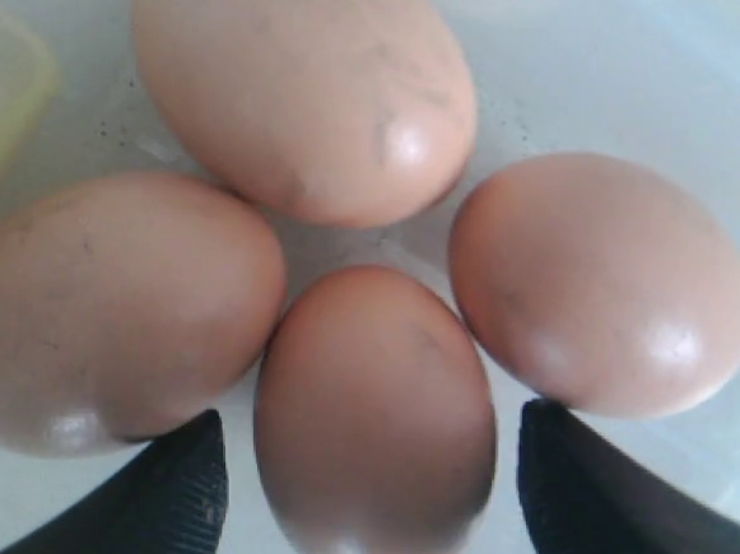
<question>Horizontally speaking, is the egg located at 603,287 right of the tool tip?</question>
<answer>yes</answer>
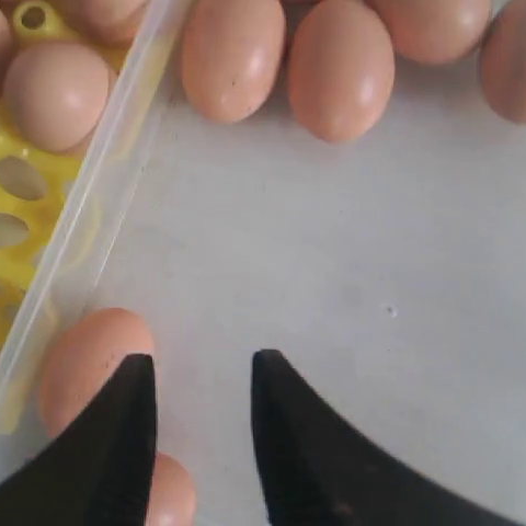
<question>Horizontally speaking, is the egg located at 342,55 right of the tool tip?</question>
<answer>yes</answer>
